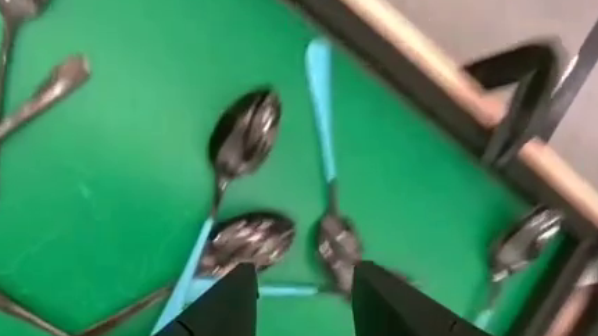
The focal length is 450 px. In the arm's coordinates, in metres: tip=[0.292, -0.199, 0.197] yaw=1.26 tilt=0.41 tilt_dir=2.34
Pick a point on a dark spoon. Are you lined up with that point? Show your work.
Dark spoon: at (243, 136)
Going straight down, the gripper lands at: (212, 232)
Offset right in the image ≈ 0.019 m
Offset up in the image ≈ 0.064 m
Image right, in the arm's axes = (cos(yaw), sin(yaw)) = (cos(1.26), sin(1.26)) = (0.306, 0.952)
Image up, in the arm's axes = (-sin(yaw), cos(yaw)) = (-0.952, 0.306)
Move = offset right × image right + offset up × image up = 0.019 × (0.306, 0.952) + 0.064 × (-0.952, 0.306) = (-0.055, 0.038) m
Goal = tip + move = (0.292, -0.199) + (-0.055, 0.038) = (0.237, -0.161) m
Length of the move = √((-0.055)² + 0.038²) = 0.067 m
Lined up (within 0.02 m)? 0.067 ≥ 0.02, so no
